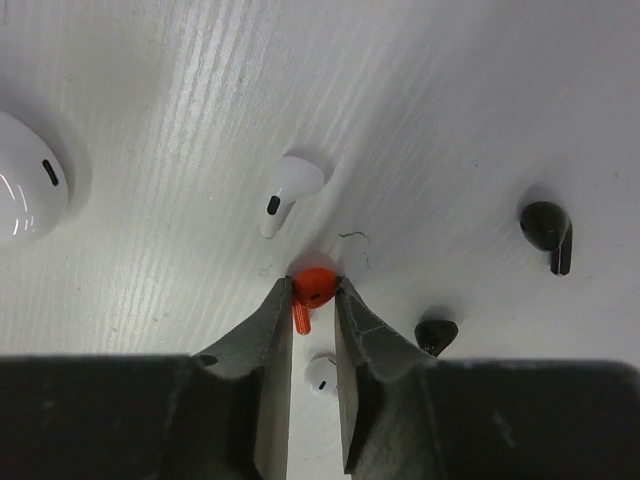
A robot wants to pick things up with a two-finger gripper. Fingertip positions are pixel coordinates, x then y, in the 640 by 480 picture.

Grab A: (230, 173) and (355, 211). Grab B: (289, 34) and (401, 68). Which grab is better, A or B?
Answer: A

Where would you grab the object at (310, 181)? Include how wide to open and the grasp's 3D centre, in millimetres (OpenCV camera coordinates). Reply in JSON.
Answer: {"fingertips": [[216, 129], [343, 242]], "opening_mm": 55, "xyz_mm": [-12, -17, 127]}

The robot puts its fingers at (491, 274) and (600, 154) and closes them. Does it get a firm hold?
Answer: Yes

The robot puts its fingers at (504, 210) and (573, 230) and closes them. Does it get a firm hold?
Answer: Yes

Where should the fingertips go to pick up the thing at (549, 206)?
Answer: [[488, 249], [597, 182]]

